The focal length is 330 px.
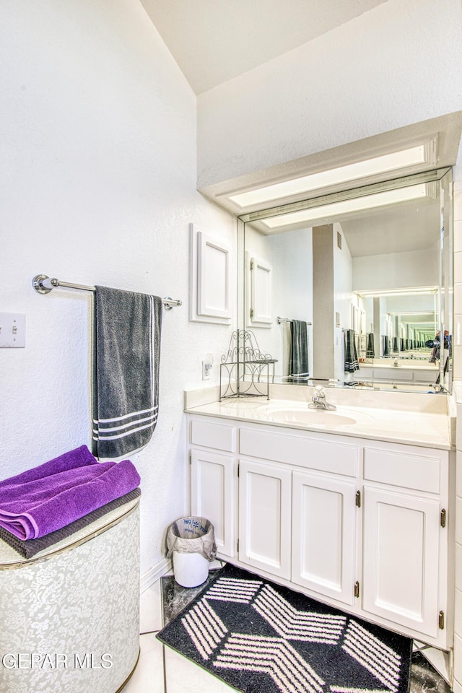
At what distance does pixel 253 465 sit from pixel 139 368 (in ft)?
2.29

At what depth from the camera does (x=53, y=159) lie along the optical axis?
1165 millimetres

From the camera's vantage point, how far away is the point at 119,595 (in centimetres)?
102

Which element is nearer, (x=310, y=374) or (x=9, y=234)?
(x=9, y=234)

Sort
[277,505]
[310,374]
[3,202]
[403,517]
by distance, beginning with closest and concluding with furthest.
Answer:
[3,202] → [403,517] → [277,505] → [310,374]

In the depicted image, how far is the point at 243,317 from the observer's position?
7.33ft

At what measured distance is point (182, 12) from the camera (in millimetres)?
1472

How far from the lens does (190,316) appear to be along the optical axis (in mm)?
1809

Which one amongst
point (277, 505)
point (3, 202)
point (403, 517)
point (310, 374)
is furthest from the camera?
point (310, 374)

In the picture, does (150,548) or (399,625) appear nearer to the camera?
(399,625)

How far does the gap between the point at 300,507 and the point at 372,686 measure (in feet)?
1.87

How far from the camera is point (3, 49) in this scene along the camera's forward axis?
1022 mm

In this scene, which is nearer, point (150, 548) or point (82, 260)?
point (82, 260)

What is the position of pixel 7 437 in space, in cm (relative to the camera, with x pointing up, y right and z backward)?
(-29, -71, -104)

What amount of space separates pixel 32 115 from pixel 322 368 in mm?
1763

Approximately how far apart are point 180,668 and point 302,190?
224 centimetres

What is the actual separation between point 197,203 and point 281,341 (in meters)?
0.98

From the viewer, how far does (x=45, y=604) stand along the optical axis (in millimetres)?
821

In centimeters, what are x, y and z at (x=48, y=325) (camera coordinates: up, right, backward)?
(7, -64, -115)

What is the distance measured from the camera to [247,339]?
2.23 metres

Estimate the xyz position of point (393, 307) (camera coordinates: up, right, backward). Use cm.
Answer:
(21, 89, -178)

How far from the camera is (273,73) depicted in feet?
5.10

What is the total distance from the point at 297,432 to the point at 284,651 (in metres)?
0.79
